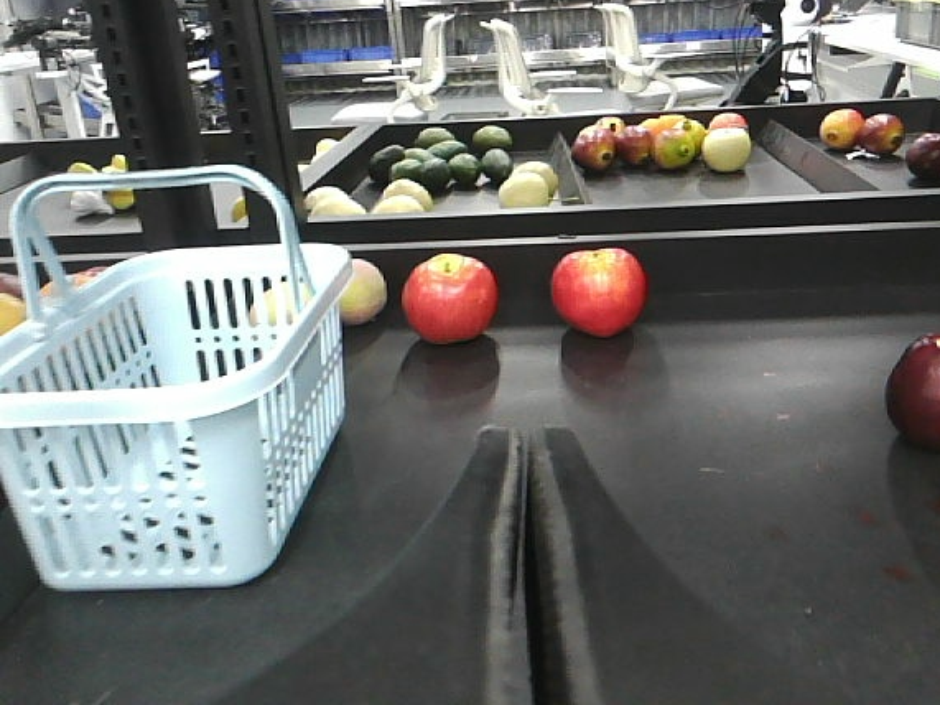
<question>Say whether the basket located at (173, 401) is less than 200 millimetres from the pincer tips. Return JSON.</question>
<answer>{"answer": false}</answer>
